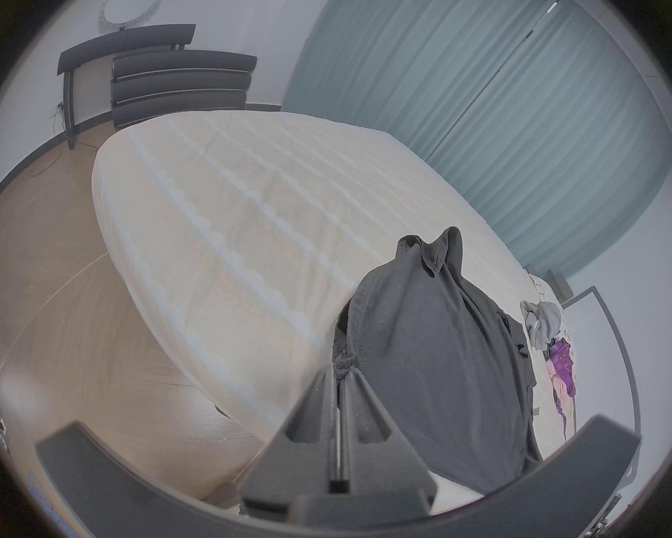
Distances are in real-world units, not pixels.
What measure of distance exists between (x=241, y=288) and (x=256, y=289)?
0.014m

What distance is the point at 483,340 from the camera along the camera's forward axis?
0.262 m

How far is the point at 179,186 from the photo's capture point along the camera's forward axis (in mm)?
179

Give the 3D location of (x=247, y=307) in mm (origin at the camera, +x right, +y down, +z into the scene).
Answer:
(-77, 33, 153)

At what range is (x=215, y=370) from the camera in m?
0.124

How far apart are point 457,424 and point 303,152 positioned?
0.510 metres

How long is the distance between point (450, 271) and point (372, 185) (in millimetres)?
250

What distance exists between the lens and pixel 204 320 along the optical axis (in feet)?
0.440

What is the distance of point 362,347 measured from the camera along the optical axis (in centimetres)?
15.7

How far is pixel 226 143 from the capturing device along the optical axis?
26.5 cm

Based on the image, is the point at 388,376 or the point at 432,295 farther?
the point at 432,295

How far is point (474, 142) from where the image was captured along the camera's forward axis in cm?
103.9

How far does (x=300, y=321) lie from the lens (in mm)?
166

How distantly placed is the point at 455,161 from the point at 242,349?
67.66 inches

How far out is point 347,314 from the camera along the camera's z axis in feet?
0.592

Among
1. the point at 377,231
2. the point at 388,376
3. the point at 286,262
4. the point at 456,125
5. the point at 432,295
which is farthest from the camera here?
the point at 456,125

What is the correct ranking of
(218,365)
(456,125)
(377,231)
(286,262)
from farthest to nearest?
(456,125) → (377,231) → (286,262) → (218,365)

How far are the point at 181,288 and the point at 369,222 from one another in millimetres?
271

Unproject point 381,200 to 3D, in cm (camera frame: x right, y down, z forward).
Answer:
(9.4, -14.3, 37.4)

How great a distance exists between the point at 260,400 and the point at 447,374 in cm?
20.6

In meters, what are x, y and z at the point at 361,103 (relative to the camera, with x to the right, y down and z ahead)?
(0.213, -1.441, 1.311)

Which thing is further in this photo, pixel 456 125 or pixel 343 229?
pixel 456 125

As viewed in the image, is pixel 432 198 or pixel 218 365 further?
pixel 432 198
